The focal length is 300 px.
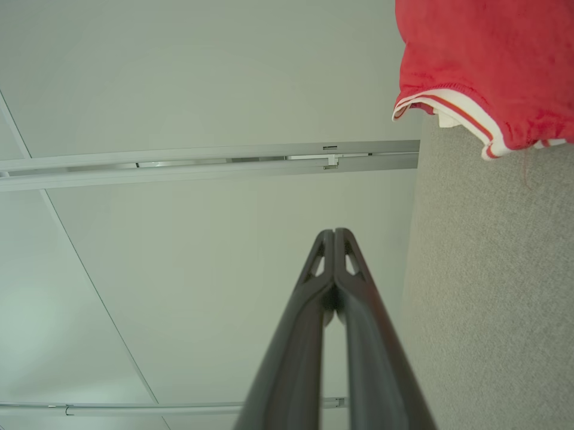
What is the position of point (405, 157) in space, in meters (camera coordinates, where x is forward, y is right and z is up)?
(0.551, 0.231, 0.114)

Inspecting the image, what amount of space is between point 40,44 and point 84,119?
0.428 ft

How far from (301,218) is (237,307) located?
0.922 feet

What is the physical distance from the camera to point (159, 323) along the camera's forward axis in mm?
751

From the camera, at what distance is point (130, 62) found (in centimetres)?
51.8

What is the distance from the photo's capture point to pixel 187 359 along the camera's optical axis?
0.799m

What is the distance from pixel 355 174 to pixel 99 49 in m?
0.490

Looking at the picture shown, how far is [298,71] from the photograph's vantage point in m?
0.507

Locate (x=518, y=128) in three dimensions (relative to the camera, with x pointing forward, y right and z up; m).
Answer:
(0.135, 0.118, 0.044)

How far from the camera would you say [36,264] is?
0.694 m

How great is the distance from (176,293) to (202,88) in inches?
17.83

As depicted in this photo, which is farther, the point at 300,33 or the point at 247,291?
the point at 247,291

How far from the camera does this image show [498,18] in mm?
134

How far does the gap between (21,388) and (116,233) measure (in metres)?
0.644

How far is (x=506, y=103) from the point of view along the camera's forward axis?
13.8cm

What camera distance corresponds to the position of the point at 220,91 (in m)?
0.527

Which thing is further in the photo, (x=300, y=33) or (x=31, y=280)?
(x=31, y=280)

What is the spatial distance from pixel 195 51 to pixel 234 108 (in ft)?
0.352

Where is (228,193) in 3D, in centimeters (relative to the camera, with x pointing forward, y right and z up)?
(60.2, -11.3, 4.4)

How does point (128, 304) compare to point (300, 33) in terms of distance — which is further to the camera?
point (128, 304)

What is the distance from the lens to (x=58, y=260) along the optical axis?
686 millimetres
